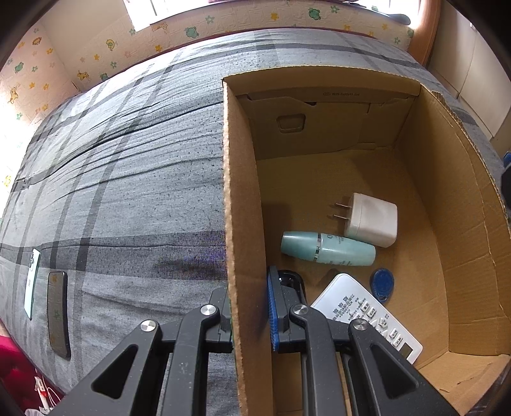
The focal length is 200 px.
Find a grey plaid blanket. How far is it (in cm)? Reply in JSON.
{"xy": [127, 179], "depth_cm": 26.7}
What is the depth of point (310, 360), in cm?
5.1
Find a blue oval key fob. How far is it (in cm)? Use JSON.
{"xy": [382, 284], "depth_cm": 15.0}
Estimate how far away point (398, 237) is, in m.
0.169
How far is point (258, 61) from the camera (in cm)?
37.6
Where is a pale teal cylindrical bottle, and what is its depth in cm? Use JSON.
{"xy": [329, 249], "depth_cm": 15.6}
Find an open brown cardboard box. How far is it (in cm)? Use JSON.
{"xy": [242, 192], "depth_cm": 10.7}
